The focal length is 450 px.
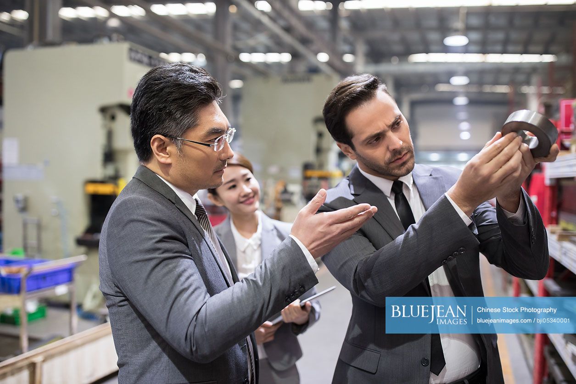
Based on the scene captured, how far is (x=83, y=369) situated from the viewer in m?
2.77

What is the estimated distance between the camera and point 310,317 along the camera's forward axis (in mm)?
1811

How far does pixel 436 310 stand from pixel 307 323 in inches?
27.9

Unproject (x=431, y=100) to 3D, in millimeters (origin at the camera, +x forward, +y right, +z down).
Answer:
(16094, 5098, -3268)

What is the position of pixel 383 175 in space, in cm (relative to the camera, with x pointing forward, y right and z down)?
(130, 28, -5)

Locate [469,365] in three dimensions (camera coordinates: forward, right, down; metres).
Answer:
(1.20, 0.48, 0.46)

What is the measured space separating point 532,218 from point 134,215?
0.92 meters

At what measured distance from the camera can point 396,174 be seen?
127 centimetres

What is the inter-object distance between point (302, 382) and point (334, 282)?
2.22m

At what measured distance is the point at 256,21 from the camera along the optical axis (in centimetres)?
839

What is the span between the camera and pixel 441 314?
1183 millimetres

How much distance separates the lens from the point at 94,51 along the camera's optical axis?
411cm

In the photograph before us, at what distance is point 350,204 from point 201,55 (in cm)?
948

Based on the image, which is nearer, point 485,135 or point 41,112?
point 41,112

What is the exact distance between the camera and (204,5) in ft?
26.7

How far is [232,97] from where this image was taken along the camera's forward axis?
15328mm

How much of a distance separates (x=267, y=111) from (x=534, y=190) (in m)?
4.46

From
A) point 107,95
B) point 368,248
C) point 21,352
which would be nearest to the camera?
point 368,248

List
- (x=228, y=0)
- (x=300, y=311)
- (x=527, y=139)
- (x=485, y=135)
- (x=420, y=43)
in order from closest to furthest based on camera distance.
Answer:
(x=527, y=139), (x=300, y=311), (x=228, y=0), (x=420, y=43), (x=485, y=135)

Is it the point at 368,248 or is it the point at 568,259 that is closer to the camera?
the point at 368,248

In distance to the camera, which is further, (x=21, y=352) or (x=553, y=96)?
(x=553, y=96)

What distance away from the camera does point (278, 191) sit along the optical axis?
6.04m

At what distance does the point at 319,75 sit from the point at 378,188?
19.0 ft
